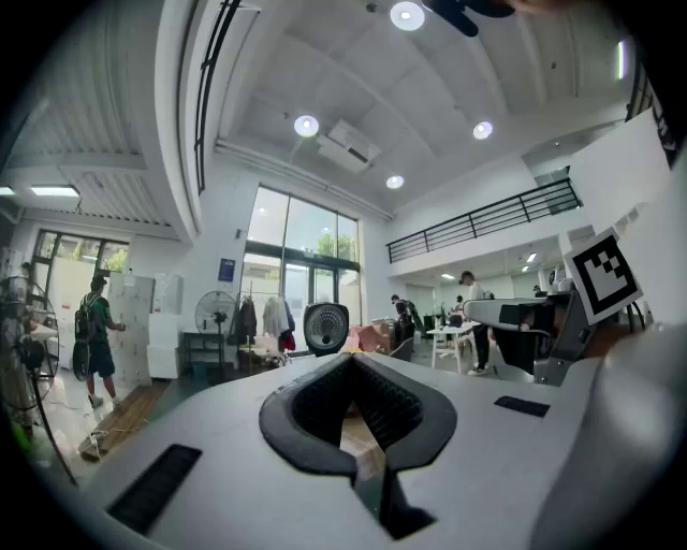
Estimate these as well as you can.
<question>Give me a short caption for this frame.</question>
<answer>Fisheye view of a bright, high-ceilinged workspace</answer>
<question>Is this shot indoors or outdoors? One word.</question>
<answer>Indoors</answer>
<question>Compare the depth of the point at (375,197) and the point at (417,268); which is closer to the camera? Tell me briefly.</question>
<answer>The point at (417,268), I think.</answer>
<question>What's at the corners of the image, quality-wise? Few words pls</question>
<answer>Dark vignetting, blacked-out corners</answer>
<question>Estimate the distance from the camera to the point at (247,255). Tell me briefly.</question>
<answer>Roughly 3.29 metres from the viewpoint.</answer>
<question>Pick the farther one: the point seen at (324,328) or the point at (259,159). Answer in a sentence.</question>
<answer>The point at (259,159), it's more distant.</answer>
